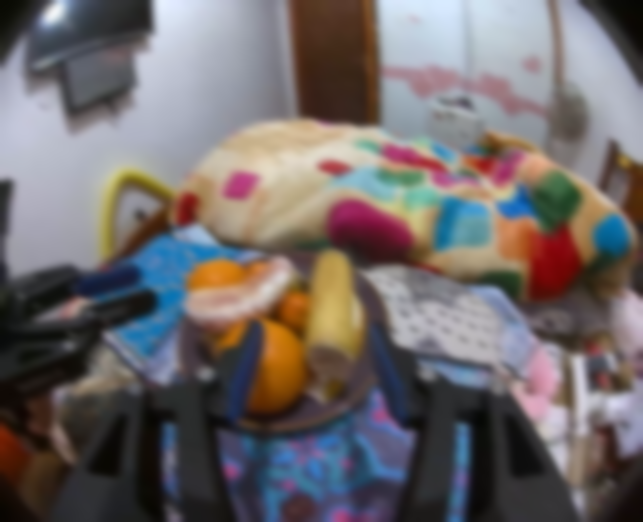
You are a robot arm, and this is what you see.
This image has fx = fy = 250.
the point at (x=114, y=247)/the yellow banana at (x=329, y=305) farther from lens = point at (x=114, y=247)
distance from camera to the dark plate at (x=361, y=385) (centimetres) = 16
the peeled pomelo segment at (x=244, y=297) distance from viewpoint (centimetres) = 18
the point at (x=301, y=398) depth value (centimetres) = 17
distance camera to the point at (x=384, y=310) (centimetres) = 22
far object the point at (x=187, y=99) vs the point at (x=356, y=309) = point at (x=187, y=99)
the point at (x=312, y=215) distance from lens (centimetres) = 45
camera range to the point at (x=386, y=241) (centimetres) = 40
